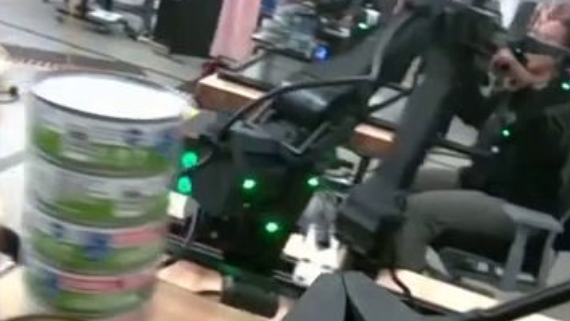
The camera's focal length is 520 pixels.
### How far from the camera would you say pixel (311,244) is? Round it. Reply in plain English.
Measured from the camera, pixel (311,244) is 3 ft away.

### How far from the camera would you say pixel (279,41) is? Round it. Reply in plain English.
Measured from the camera, pixel (279,41) is 7 ft away.

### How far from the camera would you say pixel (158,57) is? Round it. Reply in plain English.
Measured from the camera, pixel (158,57) is 17 ft away.

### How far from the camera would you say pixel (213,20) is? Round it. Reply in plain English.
Measured from the camera, pixel (213,20) is 17 ft away.

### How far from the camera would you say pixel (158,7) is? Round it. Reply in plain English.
Measured from the camera, pixel (158,7) is 18 ft away.

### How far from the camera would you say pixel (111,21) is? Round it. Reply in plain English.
Measured from the camera, pixel (111,21) is 19 ft away.

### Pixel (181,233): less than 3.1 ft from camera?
Yes

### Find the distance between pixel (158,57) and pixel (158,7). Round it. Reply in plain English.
From pixel (158,57) to pixel (158,7) it is 2 ft.

